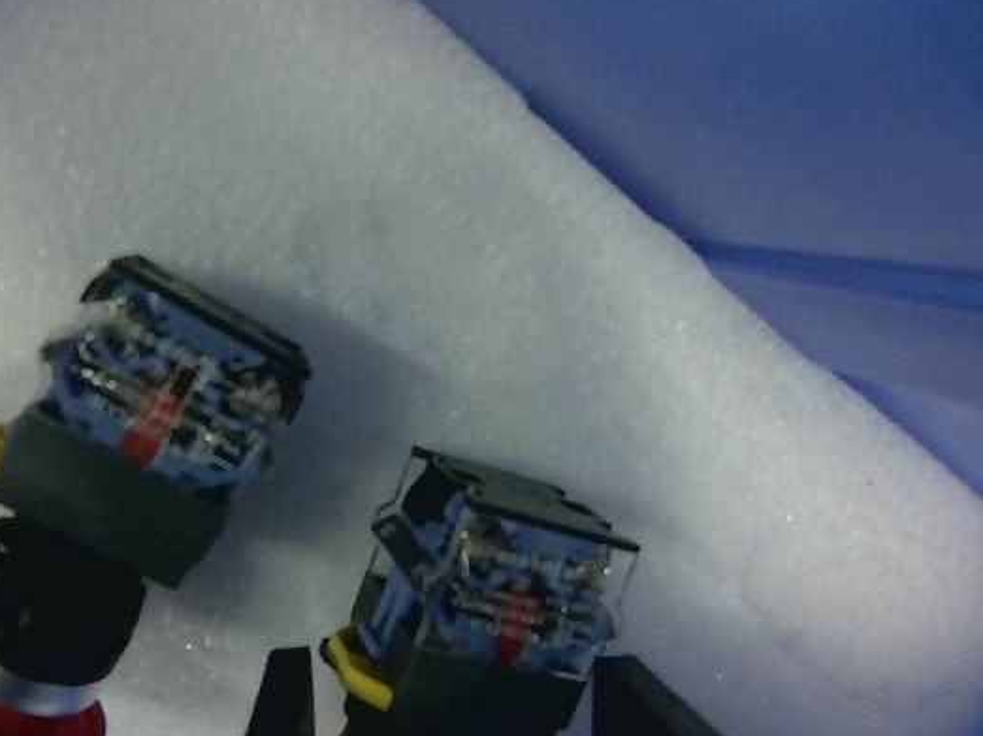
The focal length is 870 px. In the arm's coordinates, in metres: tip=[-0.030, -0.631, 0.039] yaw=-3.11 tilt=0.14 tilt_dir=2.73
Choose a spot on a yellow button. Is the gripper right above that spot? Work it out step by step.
Yellow button: at (360, 671)
Where the gripper would land: (453, 696)
Offset right in the image ≈ -0.018 m
Offset up in the image ≈ 0.013 m
Image right, in the arm's axes = (cos(yaw), sin(yaw)) = (cos(-3.11), sin(-3.11)) = (-1.000, -0.032)
Image up, in the arm's axes = (-sin(yaw), cos(yaw)) = (0.032, -1.000)
Move = offset right · image right + offset up · image up = -0.018 · (-1.000, -0.032) + 0.013 · (0.032, -1.000) = (0.018, -0.012) m
New position = tip + move = (-0.030, -0.631) + (0.018, -0.012) = (-0.012, -0.643) m
Length of the move = √(0.018² + (-0.012)²) = 0.022 m
Lined up (within 0.02 m)? 0.022 ≥ 0.02, so no
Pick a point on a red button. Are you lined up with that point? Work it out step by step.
Red button: at (127, 496)
Where the gripper would land: (453, 696)
Offset right in the image ≈ -0.052 m
Offset up in the image ≈ 0.046 m
Image right, in the arm's axes = (cos(yaw), sin(yaw)) = (cos(-3.11), sin(-3.11)) = (-1.000, -0.032)
Image up, in the arm's axes = (-sin(yaw), cos(yaw)) = (0.032, -1.000)
Move = offset right · image right + offset up · image up = -0.052 · (-1.000, -0.032) + 0.046 · (0.032, -1.000) = (0.053, -0.044) m
New position = tip + move = (-0.030, -0.631) + (0.053, -0.044) = (0.023, -0.675) m
Length of the move = √(0.053² + (-0.044)²) = 0.069 m
Lined up (within 0.02 m)? 0.069 ≥ 0.02, so no
